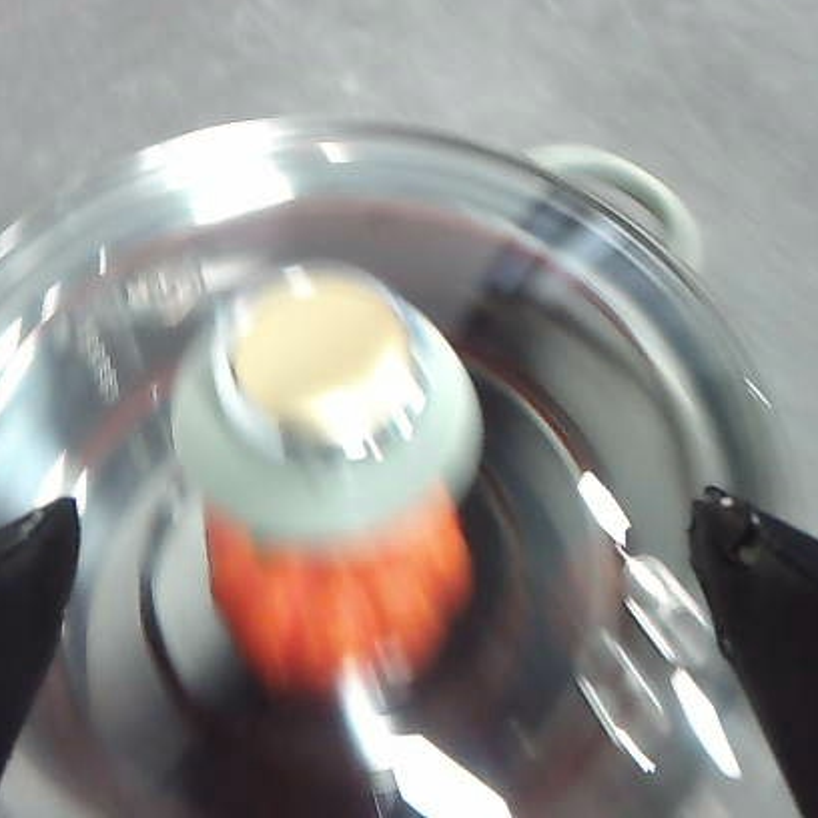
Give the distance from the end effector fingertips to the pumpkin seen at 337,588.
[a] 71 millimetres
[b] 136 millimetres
[b]
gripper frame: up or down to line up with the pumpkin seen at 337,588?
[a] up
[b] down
[b]
